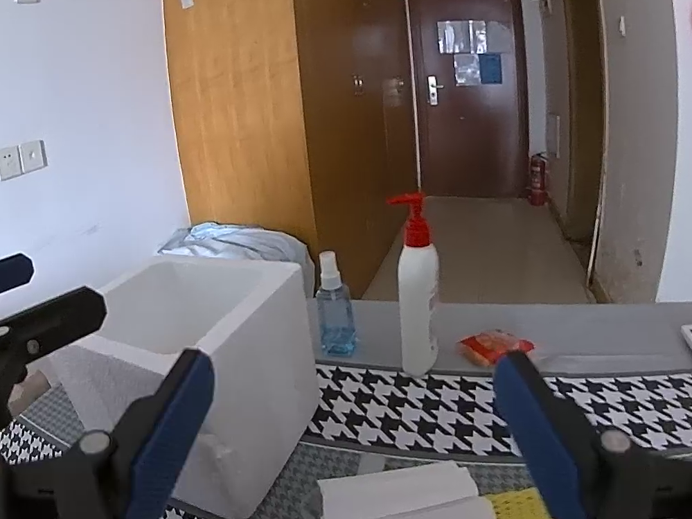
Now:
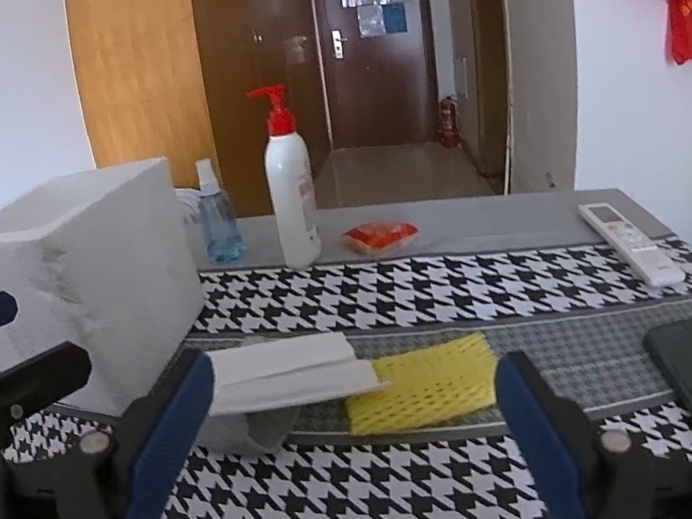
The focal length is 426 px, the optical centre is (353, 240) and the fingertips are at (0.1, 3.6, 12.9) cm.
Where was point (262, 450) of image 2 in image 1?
out of view
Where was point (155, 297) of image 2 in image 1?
[281, 412]
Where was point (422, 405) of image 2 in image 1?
out of view
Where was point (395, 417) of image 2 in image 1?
out of view
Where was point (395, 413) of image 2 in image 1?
out of view
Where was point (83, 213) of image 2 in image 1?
[224, 344]
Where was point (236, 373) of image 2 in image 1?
[364, 509]
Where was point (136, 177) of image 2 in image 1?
[276, 291]
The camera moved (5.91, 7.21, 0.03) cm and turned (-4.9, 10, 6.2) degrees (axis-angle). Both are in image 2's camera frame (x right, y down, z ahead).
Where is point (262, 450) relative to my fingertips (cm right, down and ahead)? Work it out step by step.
Same point in image 1: out of view, so can't triangulate
Depth by eye ≈ 22.9 cm
Right of the camera ≈ -5.4 cm
Down from the camera ≈ 12.6 cm
From the fingertips = (right, down, depth) - fingertips = (-5.4, 12.6, 22.9) - (0.1, 3.6, 12.9) = (-5.5, 9.0, 10.0) cm
Between the fingers? no
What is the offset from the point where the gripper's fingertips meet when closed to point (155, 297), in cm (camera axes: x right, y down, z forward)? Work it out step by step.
Same point in image 1: (281, 412)
Lens distortion: too large to triangulate
Depth by eye ≈ 31.7 cm
Right of the camera ≈ -16.0 cm
Down from the camera ≈ 4.6 cm
From the fingertips = (right, down, depth) - fingertips = (-16.0, 4.6, 31.7) - (0.1, 3.6, 12.9) = (-16.1, 1.0, 18.8) cm
Between the fingers? no
